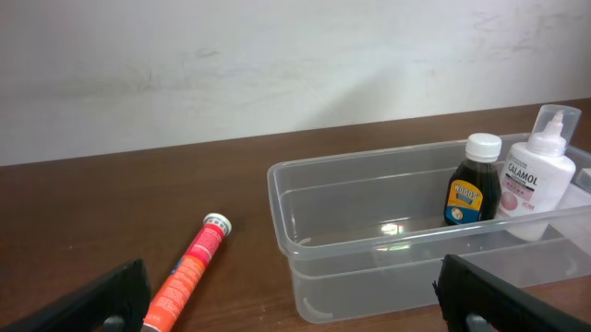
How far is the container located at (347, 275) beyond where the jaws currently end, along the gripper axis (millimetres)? 98 millimetres
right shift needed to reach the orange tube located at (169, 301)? no
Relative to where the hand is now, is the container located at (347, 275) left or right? right
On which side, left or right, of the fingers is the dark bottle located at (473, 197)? right
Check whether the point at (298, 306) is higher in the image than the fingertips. no
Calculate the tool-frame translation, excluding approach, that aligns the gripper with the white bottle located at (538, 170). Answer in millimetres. 244 millimetres right, 62 millimetres down
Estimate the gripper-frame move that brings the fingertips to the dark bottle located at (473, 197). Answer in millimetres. 189 millimetres right, 97 millimetres down, 201 millimetres forward
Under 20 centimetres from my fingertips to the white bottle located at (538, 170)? no
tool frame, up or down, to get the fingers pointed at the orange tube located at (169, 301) down
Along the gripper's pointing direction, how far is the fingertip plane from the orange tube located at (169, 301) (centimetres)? 11.2 centimetres
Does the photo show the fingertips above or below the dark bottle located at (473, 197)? below
